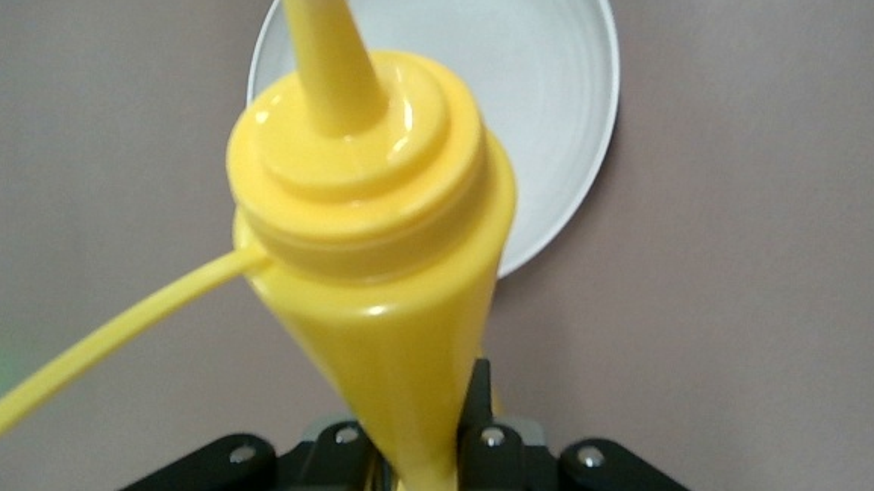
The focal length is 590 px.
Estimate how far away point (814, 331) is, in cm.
23.5
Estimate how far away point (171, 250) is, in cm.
36.4
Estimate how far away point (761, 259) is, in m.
0.24
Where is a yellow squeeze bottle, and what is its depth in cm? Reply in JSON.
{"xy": [373, 187], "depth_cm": 7.3}
